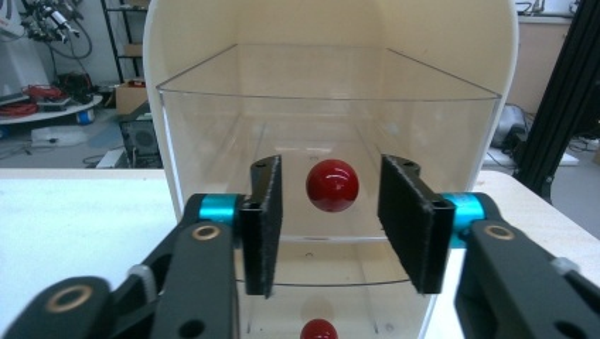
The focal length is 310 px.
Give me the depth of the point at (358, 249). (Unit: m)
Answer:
~0.252 m
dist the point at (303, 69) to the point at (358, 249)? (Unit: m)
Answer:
~0.155 m
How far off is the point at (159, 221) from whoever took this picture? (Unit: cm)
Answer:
~29.4 cm
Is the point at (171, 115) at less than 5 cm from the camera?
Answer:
no
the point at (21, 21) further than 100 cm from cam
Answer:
yes
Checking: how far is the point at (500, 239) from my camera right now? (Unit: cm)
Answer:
~6.5 cm
